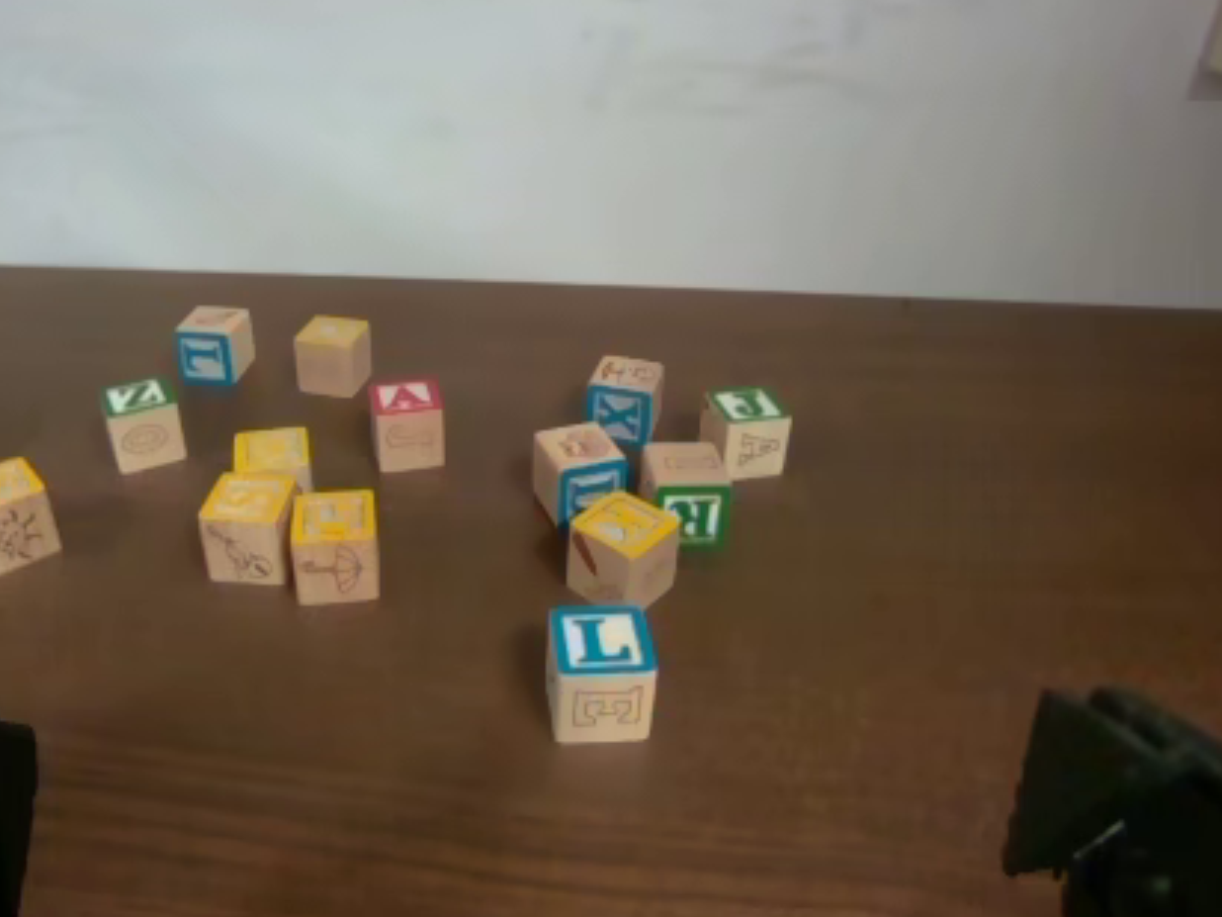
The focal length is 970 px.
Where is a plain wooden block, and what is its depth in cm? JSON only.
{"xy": [244, 511], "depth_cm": 36.5}
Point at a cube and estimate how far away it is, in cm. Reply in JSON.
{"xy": [1, 503], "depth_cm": 37.1}
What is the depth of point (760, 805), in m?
0.287
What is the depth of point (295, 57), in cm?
57.7
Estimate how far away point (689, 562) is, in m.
0.386
